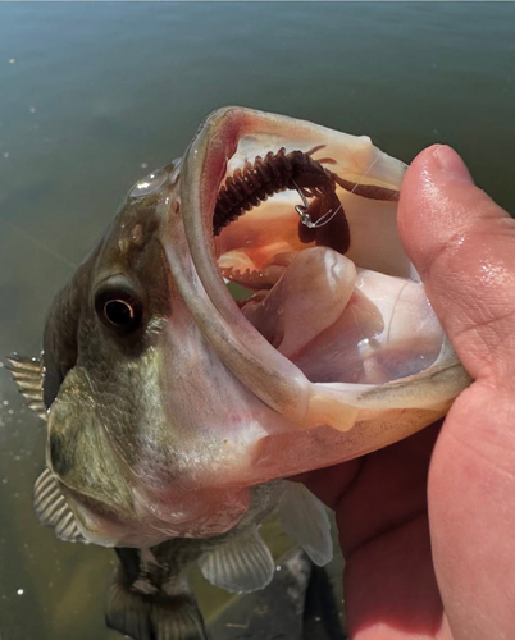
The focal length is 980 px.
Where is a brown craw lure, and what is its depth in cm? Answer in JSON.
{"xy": [301, 182], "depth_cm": 27.7}
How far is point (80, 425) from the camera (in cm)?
32.2
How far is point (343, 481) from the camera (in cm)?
36.2
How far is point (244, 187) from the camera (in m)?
0.269
